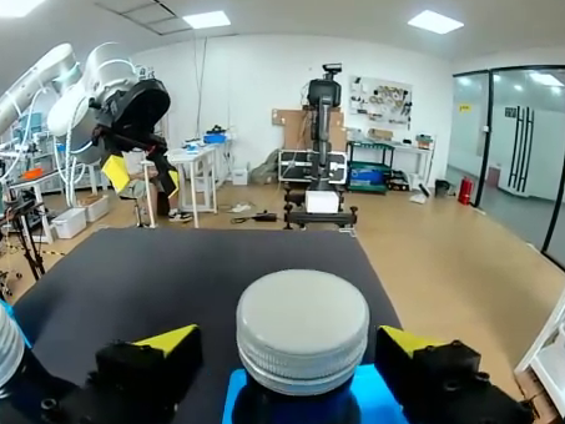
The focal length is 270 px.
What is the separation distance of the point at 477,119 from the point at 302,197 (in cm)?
317.4

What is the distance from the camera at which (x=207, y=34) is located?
3414 millimetres

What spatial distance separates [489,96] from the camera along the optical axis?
2776 mm

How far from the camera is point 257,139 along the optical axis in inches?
162.06

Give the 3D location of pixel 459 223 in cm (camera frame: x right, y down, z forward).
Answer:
(212.7, 9.6, 266.9)

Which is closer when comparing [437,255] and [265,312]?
[265,312]

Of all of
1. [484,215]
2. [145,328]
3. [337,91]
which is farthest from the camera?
[484,215]

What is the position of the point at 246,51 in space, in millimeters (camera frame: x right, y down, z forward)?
(-612, -2591, 3658)

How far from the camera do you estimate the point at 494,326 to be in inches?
44.68

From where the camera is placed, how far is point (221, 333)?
0.309 meters

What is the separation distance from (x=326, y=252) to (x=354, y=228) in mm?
2110

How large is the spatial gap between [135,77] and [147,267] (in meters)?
0.348

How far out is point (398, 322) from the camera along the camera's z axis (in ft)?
1.055

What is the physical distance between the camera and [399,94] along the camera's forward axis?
3795 mm

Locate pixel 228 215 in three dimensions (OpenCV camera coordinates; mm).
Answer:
(-580, 28, 2821)

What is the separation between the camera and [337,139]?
3376mm

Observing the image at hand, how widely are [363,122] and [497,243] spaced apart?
2.757 meters

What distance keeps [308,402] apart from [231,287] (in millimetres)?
354

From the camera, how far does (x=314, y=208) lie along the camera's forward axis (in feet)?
8.018

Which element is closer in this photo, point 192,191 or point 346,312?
point 346,312

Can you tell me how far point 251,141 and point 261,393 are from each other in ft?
13.960

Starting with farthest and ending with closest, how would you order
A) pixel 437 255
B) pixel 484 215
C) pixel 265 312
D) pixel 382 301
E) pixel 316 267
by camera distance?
pixel 484 215 > pixel 437 255 > pixel 316 267 > pixel 382 301 > pixel 265 312

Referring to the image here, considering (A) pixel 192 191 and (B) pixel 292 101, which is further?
(B) pixel 292 101
